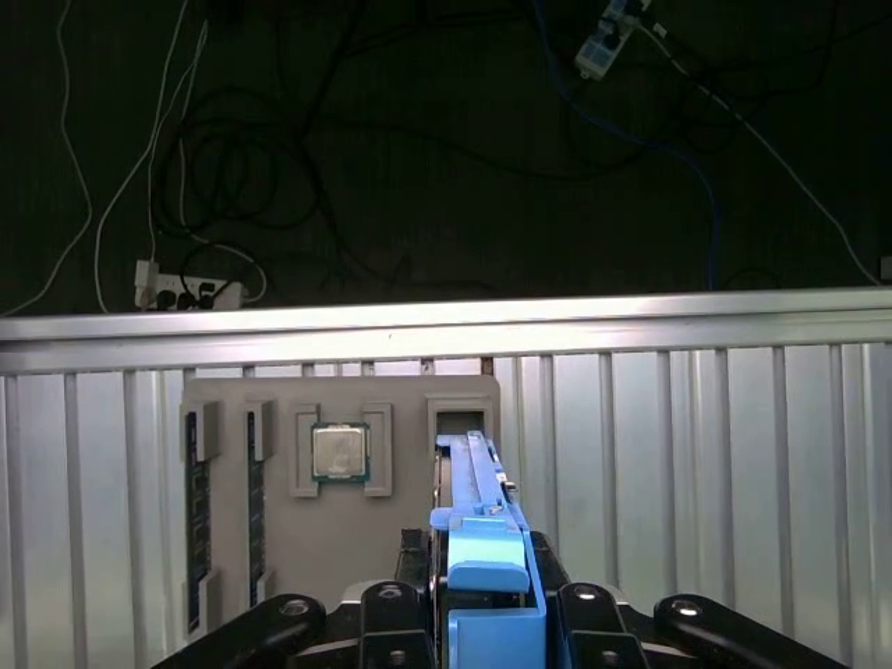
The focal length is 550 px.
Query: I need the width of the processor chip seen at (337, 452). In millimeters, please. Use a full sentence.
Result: The true width of the processor chip seen at (337, 452) is 36 mm.
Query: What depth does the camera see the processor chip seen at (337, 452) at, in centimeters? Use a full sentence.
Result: Seen from the camera, the processor chip seen at (337, 452) lies at a depth of 34.9 cm.
